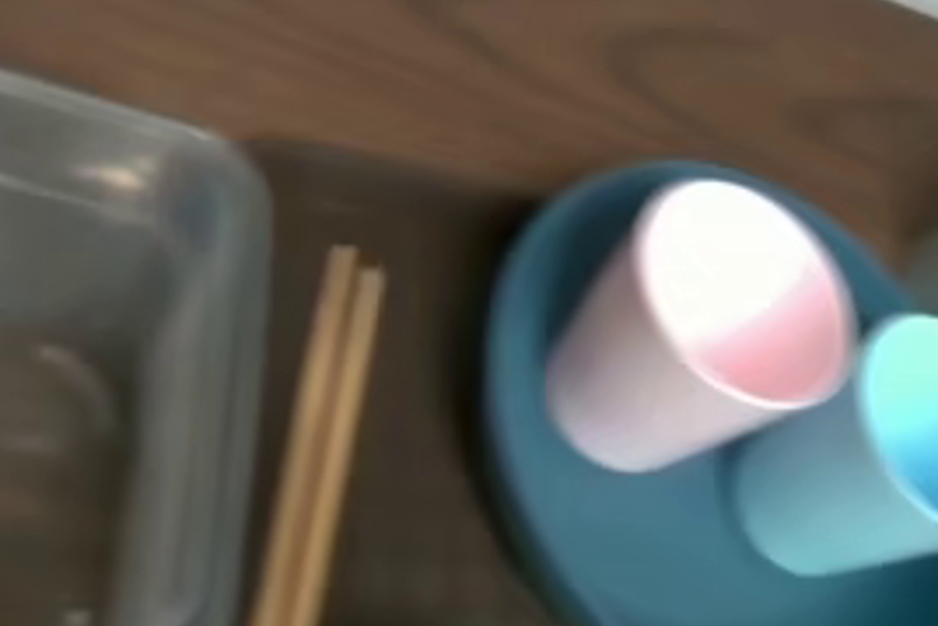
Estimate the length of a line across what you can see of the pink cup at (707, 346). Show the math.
True size ≈ 9.9 cm
Opposite edges: (622, 471), (794, 220)
Size in pixels = √((794 − 622)² + (471 − 220)²) = 304 px
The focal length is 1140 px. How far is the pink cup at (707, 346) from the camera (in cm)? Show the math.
Distance from the camera = focal length × true size ÷ size in pixels = 1140 × 9.9 ÷ 304 = 37.1 cm
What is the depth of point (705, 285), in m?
0.37
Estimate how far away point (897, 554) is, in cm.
37.4
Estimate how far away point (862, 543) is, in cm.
37.1
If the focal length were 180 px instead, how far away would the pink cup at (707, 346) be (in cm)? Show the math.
Distance from the camera = focal length × true size ÷ size in pixels = 180 × 9.9 ÷ 304 = 5.9 cm
